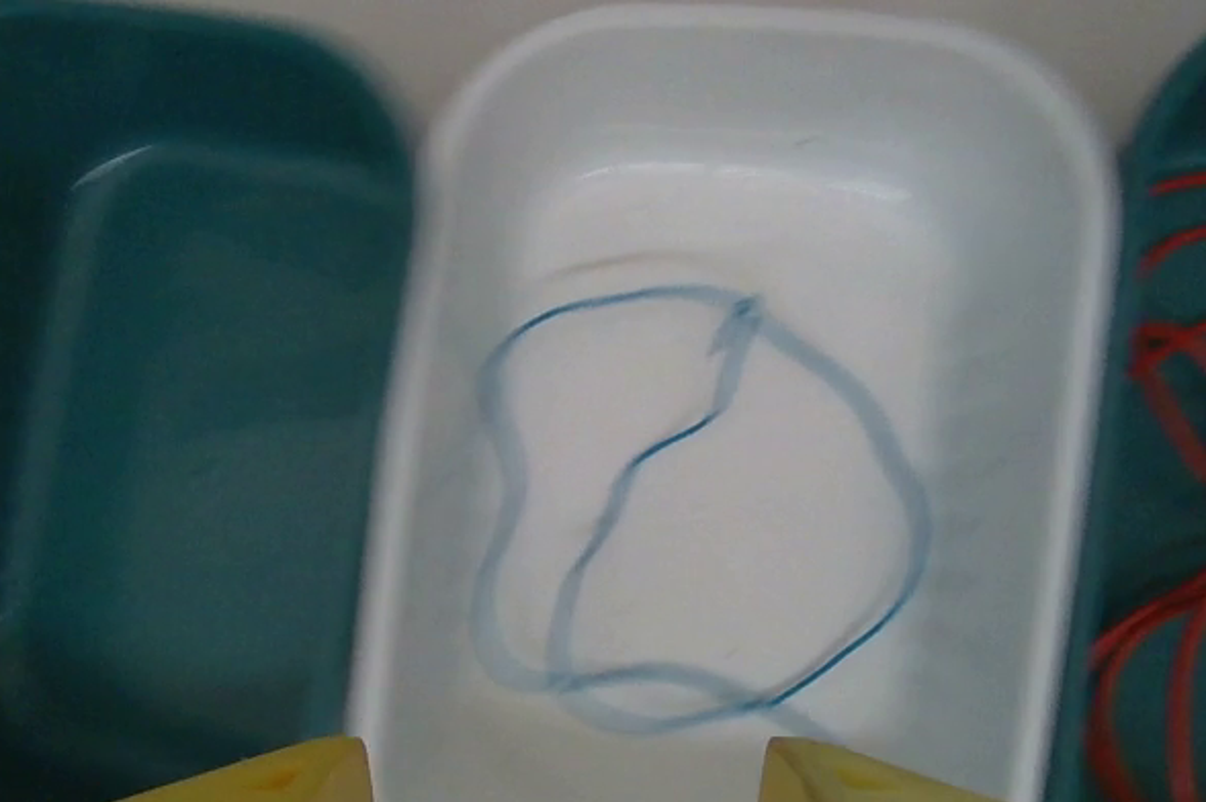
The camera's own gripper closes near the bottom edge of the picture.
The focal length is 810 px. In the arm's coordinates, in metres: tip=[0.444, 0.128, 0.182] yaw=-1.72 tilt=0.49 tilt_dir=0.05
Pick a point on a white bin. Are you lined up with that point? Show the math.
White bin: at (1051, 246)
Spot straight below the gripper: (617, 603)
Offset right in the image ≈ 0.106 m
Offset up in the image ≈ 0.095 m
Image right, in the arm's axes = (cos(yaw), sin(yaw)) = (cos(-1.72), sin(-1.72)) = (-0.149, -0.989)
Image up, in the arm's axes = (-sin(yaw), cos(yaw)) = (0.989, -0.149)
Move = offset right × image right + offset up × image up = 0.106 × (-0.149, -0.989) + 0.095 × (0.989, -0.149) = (0.078, -0.119) m
New position = tip + move = (0.444, 0.128) + (0.078, -0.119) = (0.522, 0.009) m
Length of the move = √(0.078² + (-0.119)²) = 0.142 m
Lined up (within 0.02 m)? 0.142 ≥ 0.02, so no
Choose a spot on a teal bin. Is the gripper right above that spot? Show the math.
Teal bin: at (170, 451)
Spot straight below the gripper: (617, 603)
Offset right in the image ≈ -0.155 m
Offset up in the image ≈ 0.049 m
Image right, in the arm's axes = (cos(yaw), sin(yaw)) = (cos(-1.72), sin(-1.72)) = (-0.149, -0.989)
Image up, in the arm's axes = (-sin(yaw), cos(yaw)) = (0.989, -0.149)
Move = offset right × image right + offset up × image up = -0.155 × (-0.149, -0.989) + 0.049 × (0.989, -0.149) = (0.072, 0.146) m
New position = tip + move = (0.444, 0.128) + (0.072, 0.146) = (0.516, 0.274) m
Length of the move = √(0.072² + 0.146²) = 0.163 m
Lined up (within 0.02 m)? 0.163 ≥ 0.02, so no
